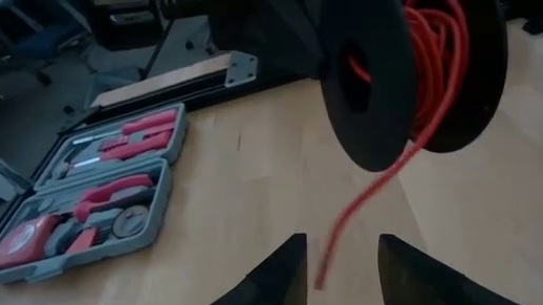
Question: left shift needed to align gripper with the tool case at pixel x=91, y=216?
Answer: Yes

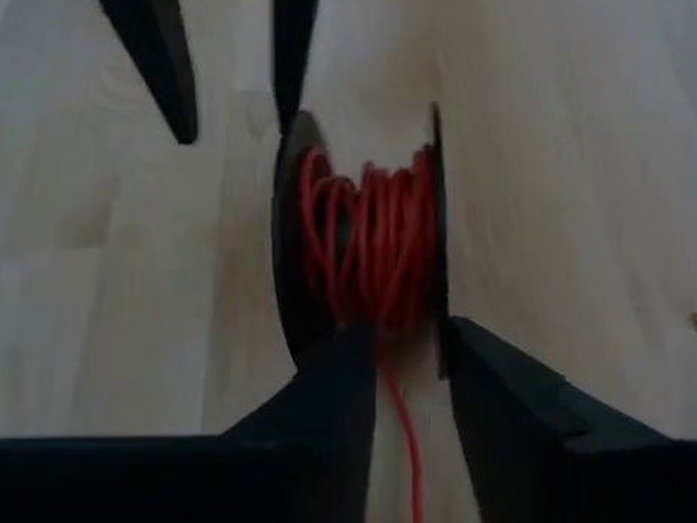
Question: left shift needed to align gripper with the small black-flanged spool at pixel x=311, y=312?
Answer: Yes

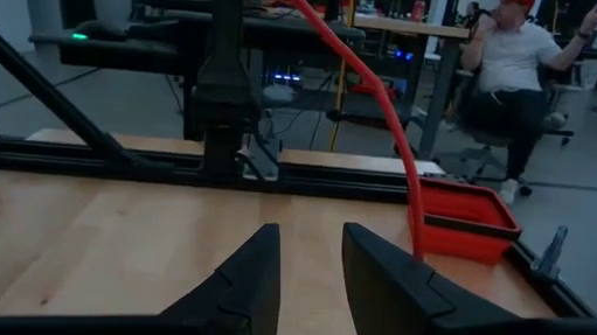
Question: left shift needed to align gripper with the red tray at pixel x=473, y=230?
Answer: No

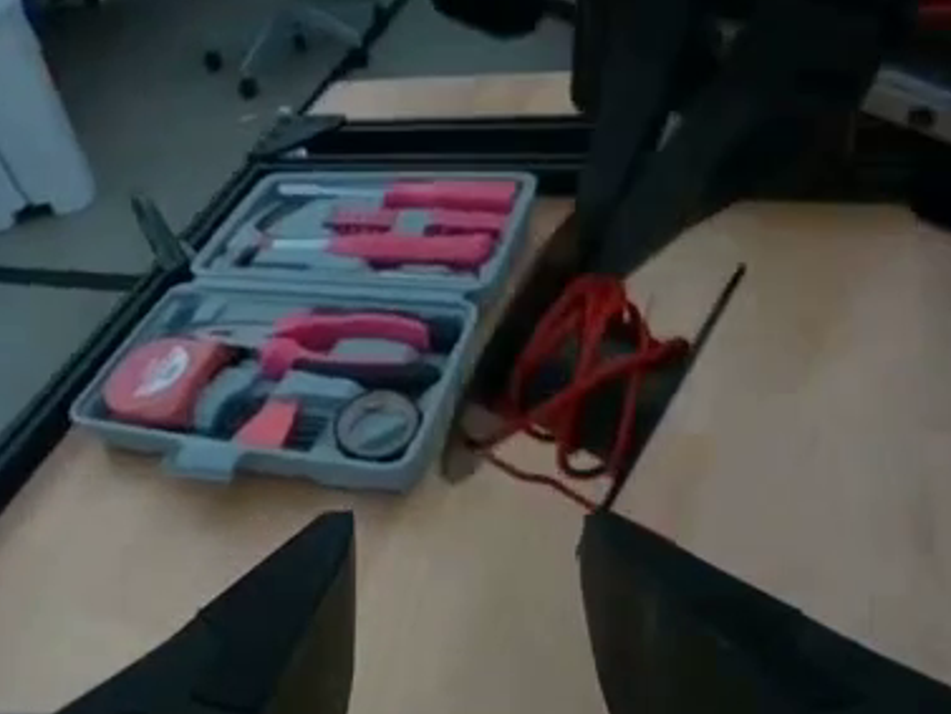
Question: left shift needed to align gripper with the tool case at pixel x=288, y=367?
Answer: Yes

